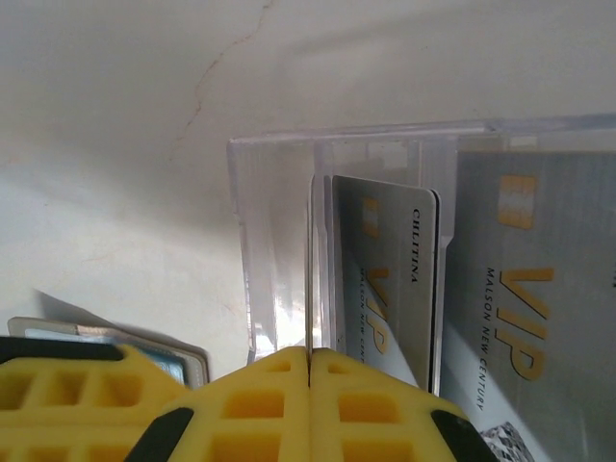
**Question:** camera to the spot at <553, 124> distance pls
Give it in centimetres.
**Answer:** Around 11.6 cm.

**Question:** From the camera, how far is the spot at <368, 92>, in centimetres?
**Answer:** Around 13.9 cm.

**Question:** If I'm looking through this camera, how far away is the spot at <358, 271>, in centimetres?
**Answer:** Around 12.3 cm.

